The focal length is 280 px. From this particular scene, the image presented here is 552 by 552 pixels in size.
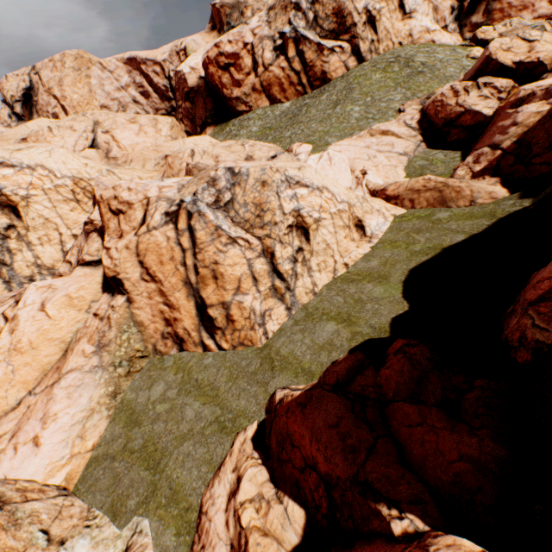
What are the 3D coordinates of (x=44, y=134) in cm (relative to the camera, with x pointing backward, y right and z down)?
(-3762, -3157, -1922)

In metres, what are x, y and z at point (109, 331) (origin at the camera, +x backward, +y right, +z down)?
(-14.60, -8.78, 2.94)

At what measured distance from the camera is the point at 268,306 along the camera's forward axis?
1393 cm

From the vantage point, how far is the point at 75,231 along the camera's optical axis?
25.7 meters

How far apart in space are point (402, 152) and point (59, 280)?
2846 cm

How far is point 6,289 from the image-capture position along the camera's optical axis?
2370 centimetres

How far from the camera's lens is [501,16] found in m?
49.5

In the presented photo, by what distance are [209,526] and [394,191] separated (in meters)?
19.9

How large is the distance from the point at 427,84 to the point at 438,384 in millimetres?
40143

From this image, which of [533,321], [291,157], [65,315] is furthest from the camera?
[291,157]

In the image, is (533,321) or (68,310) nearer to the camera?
(533,321)

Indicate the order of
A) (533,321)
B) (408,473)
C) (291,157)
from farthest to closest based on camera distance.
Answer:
(291,157)
(533,321)
(408,473)

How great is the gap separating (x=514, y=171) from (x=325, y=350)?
1608 cm

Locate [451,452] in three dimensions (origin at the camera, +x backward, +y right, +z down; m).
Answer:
(-6.16, 3.92, 3.94)

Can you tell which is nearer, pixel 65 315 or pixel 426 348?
pixel 426 348

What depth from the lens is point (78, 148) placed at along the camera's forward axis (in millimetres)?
39000

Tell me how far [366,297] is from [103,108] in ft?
271

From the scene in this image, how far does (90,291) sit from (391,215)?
65.5 ft

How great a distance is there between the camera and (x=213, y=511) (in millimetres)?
8312

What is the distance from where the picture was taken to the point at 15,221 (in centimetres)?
2388

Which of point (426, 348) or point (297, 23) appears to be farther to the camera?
point (297, 23)

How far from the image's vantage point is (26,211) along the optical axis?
78.8ft

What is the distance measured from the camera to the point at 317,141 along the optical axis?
3027cm
